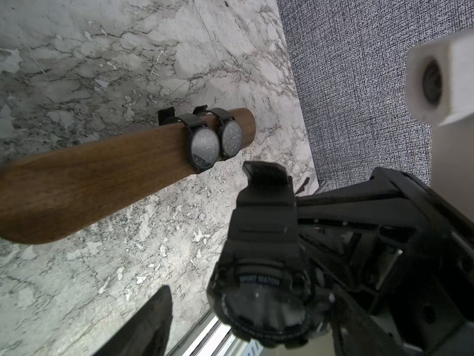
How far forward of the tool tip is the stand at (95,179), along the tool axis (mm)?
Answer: 56 mm
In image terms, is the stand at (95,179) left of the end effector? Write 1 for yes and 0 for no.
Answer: 1
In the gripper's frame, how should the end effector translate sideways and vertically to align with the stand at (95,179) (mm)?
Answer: left 101 mm, up 30 mm
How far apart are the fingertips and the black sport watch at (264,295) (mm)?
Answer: 24 mm
